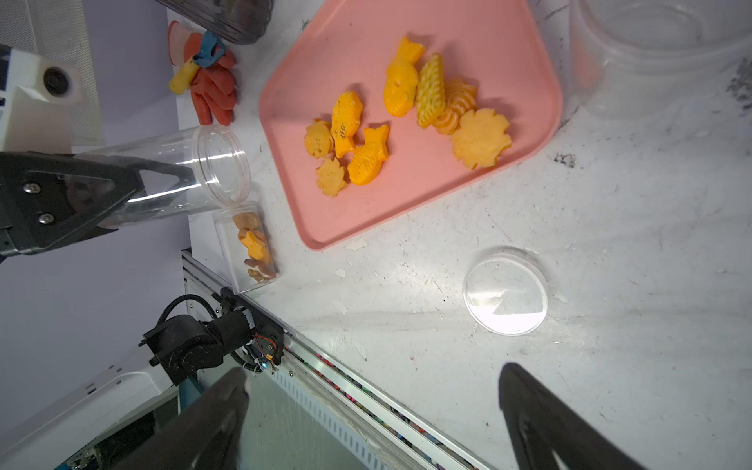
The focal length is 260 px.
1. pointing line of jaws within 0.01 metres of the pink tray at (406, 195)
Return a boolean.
False
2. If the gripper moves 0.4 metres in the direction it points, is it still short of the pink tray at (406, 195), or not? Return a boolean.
False
